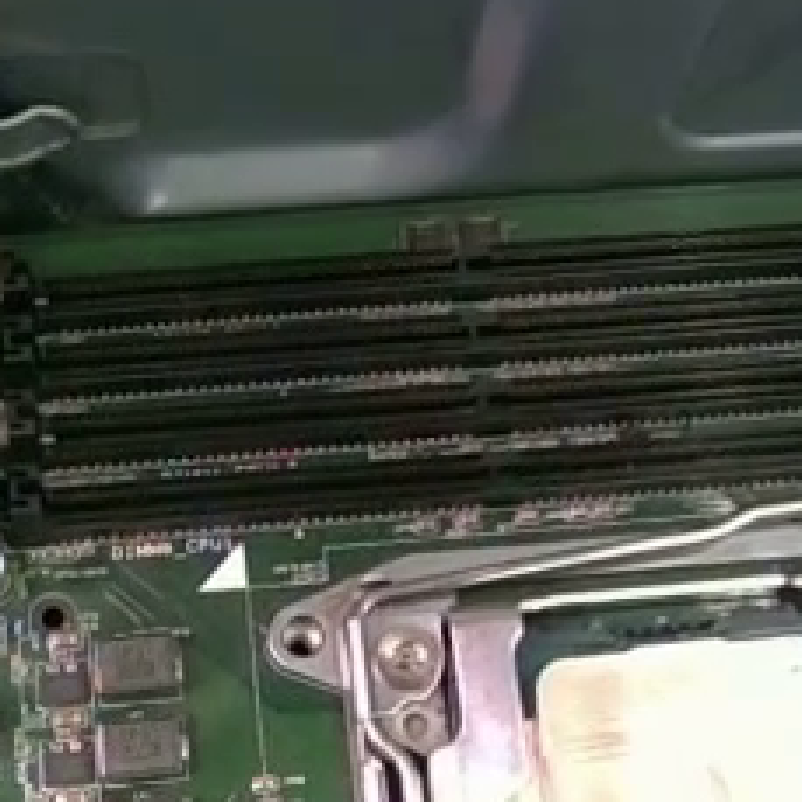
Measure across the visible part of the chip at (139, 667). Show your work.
Actual size ≈ 1.1 cm
Endpoints: (92, 667), (180, 667)
Apparent size = 180 - 92 = 88 px
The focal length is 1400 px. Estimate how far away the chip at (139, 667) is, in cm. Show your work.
Depth = focal length × actual size / apparent size = 1400 × 1.1 / 88 = 17.5 cm
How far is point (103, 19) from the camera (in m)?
0.163
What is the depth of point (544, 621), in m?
0.181
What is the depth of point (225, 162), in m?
0.195
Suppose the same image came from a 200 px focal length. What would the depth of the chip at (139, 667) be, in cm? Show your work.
Depth = focal length × actual size / apparent size = 200 × 1.1 / 88 = 2.5 cm
